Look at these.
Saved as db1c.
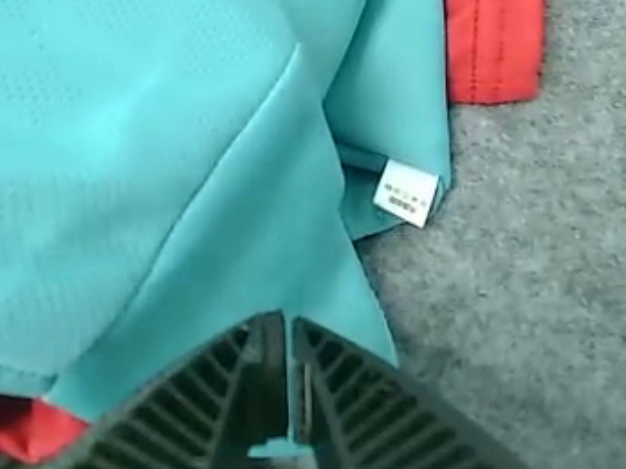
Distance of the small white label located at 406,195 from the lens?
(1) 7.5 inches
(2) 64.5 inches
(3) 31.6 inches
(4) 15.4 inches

1

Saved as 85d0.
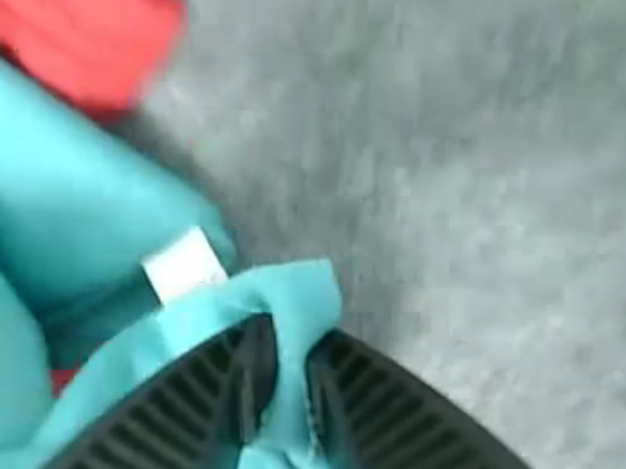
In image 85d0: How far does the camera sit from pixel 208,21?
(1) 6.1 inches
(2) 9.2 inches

1

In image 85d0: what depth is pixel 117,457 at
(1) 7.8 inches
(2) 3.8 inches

2

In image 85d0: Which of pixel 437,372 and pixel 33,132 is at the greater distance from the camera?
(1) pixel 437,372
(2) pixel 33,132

1

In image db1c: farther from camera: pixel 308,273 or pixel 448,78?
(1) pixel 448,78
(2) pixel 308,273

1

